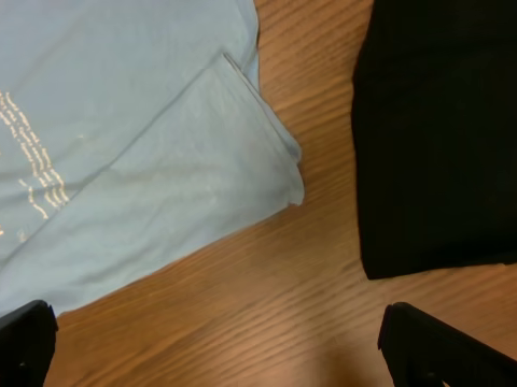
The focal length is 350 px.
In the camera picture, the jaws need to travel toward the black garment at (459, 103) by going up.
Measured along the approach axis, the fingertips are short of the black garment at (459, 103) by 0.23 meters.
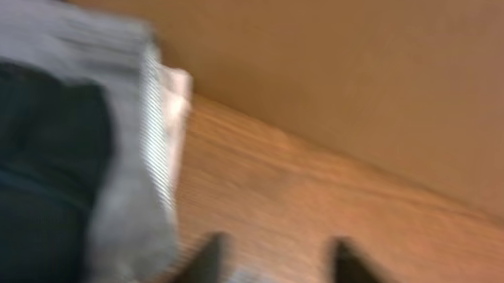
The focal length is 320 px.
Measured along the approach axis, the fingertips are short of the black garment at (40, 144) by 0.07 meters.
